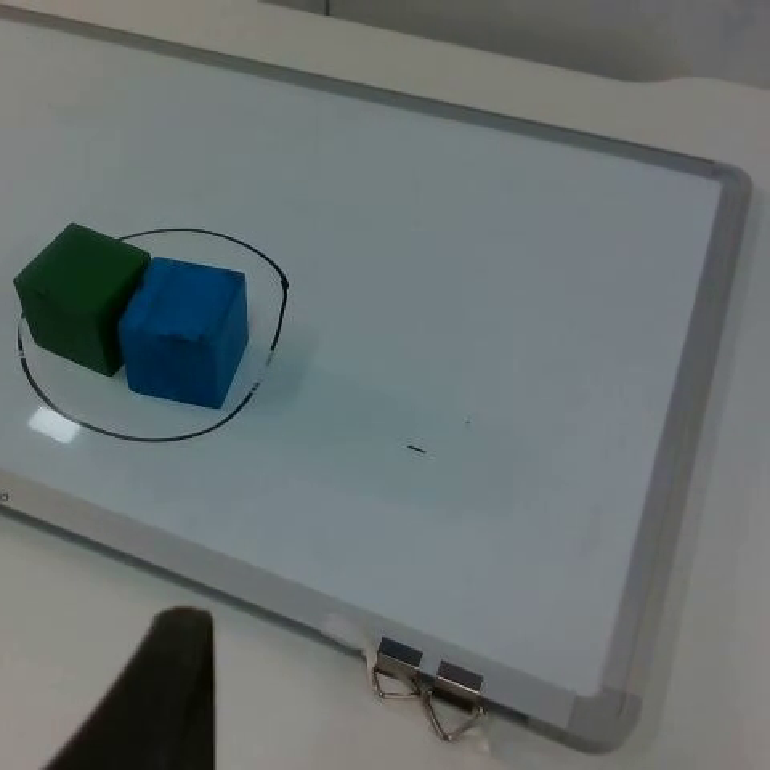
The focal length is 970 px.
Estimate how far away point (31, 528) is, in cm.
44.8
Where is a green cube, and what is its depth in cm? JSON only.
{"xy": [76, 287], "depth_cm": 47.3}
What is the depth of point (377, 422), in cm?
47.8
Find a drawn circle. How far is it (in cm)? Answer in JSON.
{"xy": [98, 401], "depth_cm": 49.1}
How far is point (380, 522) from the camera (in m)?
0.441
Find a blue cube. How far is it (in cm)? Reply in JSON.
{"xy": [183, 336], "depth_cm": 44.9}
